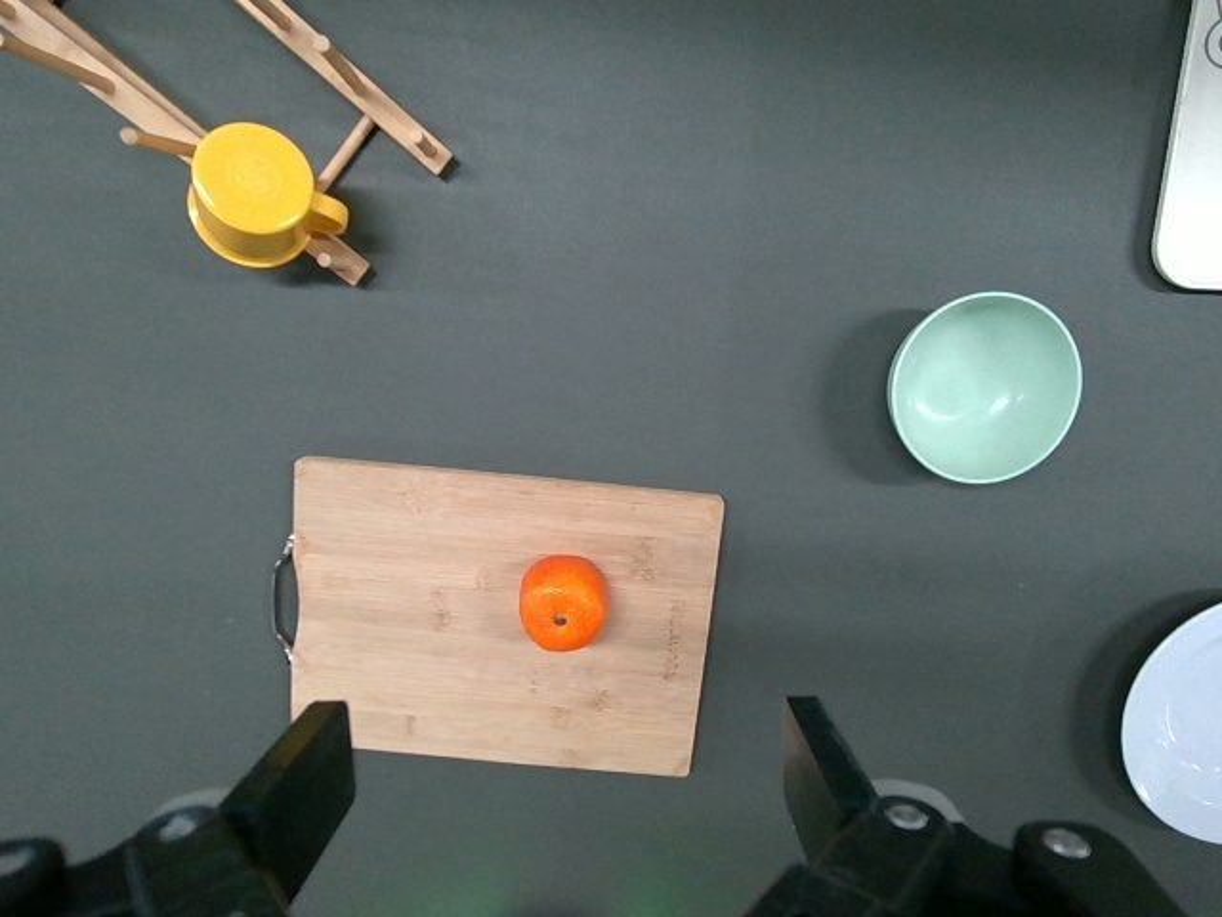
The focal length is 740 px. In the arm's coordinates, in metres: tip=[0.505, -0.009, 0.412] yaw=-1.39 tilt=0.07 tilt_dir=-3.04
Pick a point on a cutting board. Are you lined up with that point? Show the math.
Cutting board: pixel (506, 612)
Spot straight below the gripper: (606, 464)
Error right in the picture ≈ -0.081 m
Error up in the picture ≈ -0.116 m
Picture right, in the arm's axes = (cos(yaw), sin(yaw)) = (cos(-1.39), sin(-1.39)) = (0.180, -0.984)
Picture up, in the arm's axes = (-sin(yaw), cos(yaw)) = (0.984, 0.180)
Move = error right × picture right + error up × picture up = -0.081 × (0.180, -0.984) + (-0.116) × (0.984, 0.180) = (-0.129, 0.059) m
Goal = tip + move = (0.505, -0.009) + (-0.129, 0.059) = (0.376, 0.050) m
Distance to move = √((-0.129)² + 0.059²) = 0.142 m
Lined up (within 0.02 m)? 0.142 ≥ 0.02, so no
